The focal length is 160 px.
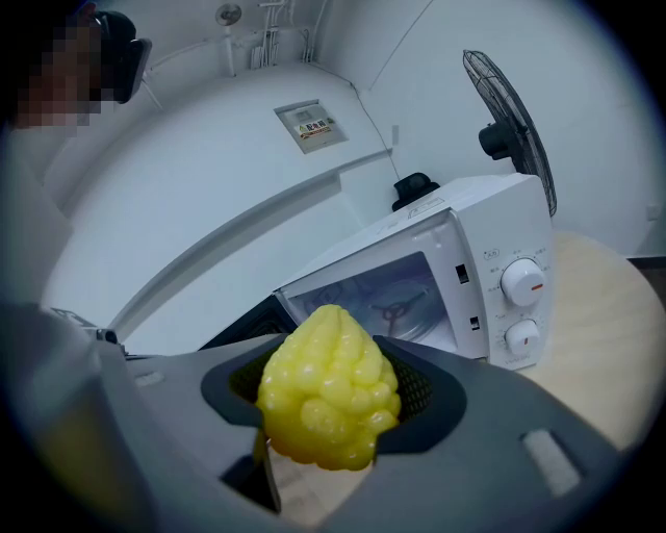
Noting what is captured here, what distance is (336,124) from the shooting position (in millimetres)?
1138

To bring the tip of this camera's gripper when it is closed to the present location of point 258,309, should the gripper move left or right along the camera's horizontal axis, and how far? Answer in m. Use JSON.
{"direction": "left", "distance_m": 0.149}

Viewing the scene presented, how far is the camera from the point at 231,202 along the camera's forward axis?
89.7 centimetres

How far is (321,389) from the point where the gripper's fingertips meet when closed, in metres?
0.041

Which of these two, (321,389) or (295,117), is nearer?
(321,389)

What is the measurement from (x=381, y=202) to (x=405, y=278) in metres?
0.998

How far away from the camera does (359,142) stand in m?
1.176

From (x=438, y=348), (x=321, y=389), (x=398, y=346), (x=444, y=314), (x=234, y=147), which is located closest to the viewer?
(x=321, y=389)

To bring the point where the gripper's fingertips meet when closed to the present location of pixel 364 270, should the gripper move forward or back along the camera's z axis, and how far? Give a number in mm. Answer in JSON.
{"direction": "forward", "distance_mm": 100}

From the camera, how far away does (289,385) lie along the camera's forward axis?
68 mm

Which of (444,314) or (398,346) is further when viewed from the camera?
(444,314)

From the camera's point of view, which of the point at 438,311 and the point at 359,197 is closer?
the point at 438,311

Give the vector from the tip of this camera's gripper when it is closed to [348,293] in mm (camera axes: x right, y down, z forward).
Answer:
(54, 54, 422)

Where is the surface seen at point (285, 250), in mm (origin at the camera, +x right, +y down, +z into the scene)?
(-362, -85, 1139)

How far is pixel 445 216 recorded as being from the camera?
0.432ft

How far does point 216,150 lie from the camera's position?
0.848 meters

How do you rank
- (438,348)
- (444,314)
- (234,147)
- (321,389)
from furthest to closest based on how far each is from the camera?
1. (234,147)
2. (444,314)
3. (438,348)
4. (321,389)

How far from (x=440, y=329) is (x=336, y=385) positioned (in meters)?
0.265

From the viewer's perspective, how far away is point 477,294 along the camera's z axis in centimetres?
13.8

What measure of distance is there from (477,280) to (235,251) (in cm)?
125.0

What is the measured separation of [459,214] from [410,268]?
37.1 centimetres

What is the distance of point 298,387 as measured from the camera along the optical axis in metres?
0.068

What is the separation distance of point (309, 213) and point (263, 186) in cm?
39.4

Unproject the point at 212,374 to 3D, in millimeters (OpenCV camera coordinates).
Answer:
(-55, 51, 51)

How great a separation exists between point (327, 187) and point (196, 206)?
3.266 ft

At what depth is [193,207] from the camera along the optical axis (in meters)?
0.819

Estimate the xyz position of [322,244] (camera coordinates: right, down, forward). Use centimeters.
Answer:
(-9.6, -13.9, 122.2)
